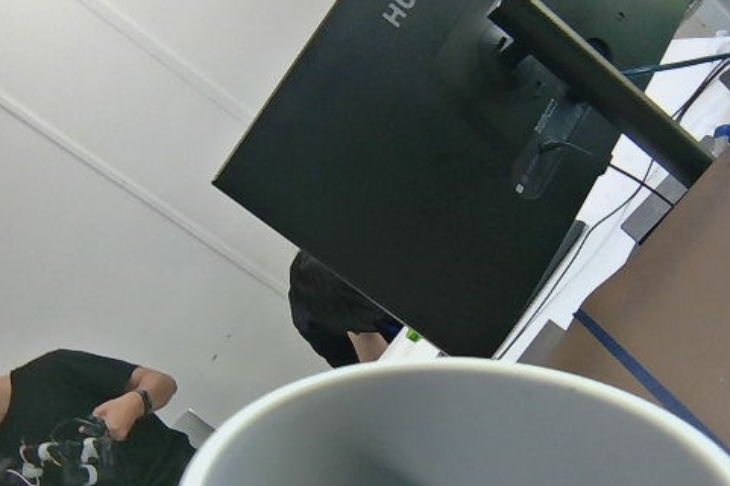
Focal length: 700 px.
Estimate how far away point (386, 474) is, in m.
0.15
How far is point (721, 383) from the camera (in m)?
0.47
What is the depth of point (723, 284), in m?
0.52
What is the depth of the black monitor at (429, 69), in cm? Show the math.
True span: about 31.2 cm
Endpoints: (334, 4), (592, 181)
Apparent span = sqrt((592 - 334)^2 + (181 - 4)^2) = 313 px
Distance = focal length * true span / apparent span = 700 * 31.2 / 313 = 69.8 cm
